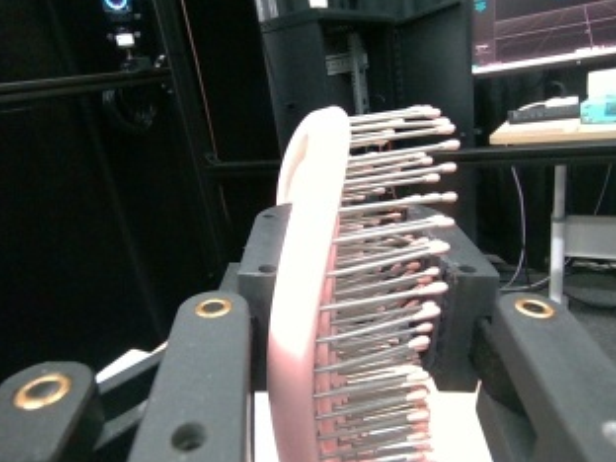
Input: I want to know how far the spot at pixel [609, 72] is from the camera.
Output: Approx. 95.3 centimeters
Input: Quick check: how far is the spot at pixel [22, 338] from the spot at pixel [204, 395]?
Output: Approx. 128.8 centimeters
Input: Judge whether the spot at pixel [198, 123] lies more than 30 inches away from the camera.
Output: Yep
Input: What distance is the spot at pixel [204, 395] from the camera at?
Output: Approx. 5.6 centimeters
